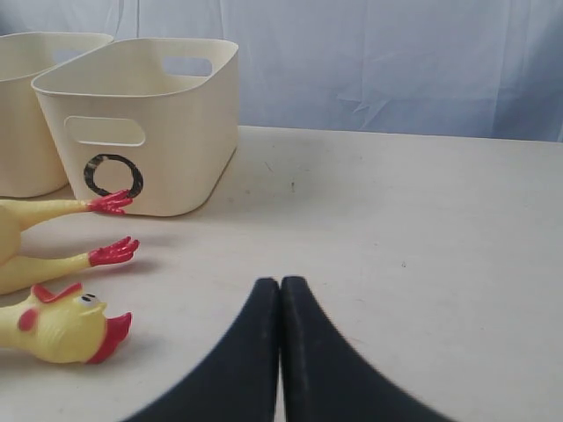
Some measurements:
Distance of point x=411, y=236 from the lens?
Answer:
Depth: 44.2 cm.
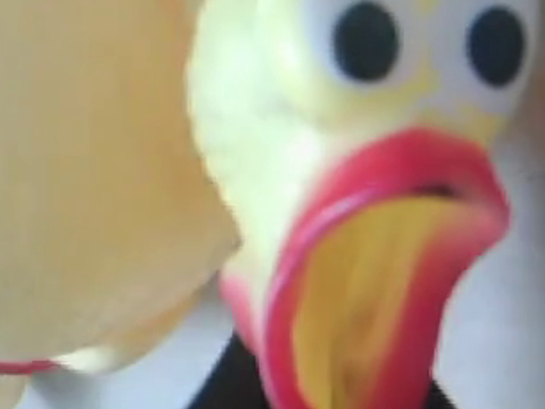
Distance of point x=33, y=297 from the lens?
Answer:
Depth: 13.5 cm.
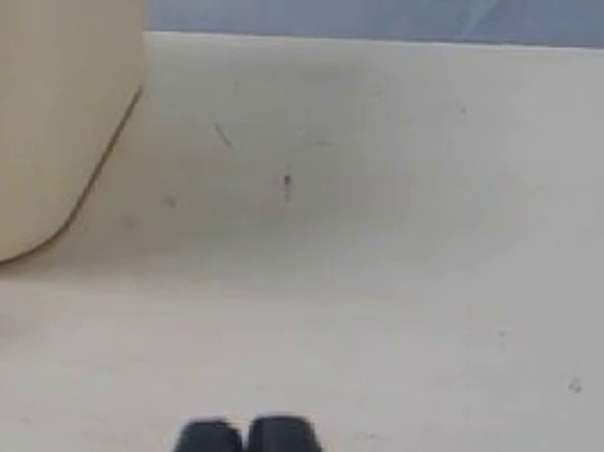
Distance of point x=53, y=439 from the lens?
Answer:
Depth: 38.7 cm.
